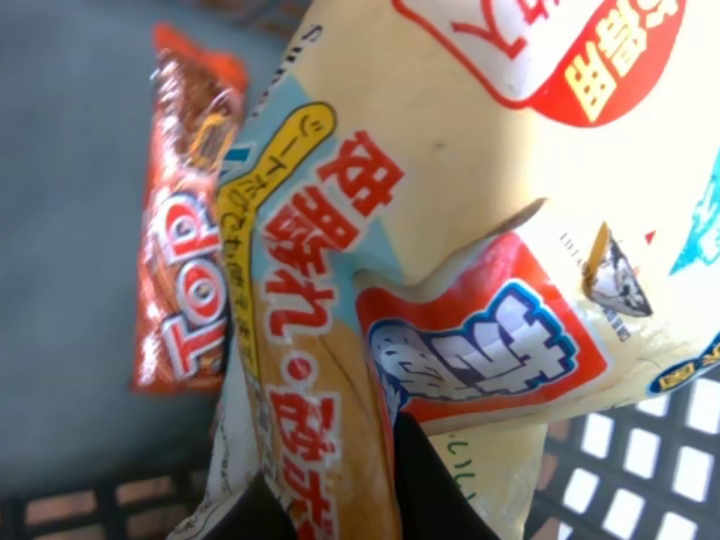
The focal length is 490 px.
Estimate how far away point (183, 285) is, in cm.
23.8
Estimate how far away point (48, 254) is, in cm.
20.7
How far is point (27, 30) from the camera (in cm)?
19.0
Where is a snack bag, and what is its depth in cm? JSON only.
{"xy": [198, 77], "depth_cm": 22.9}
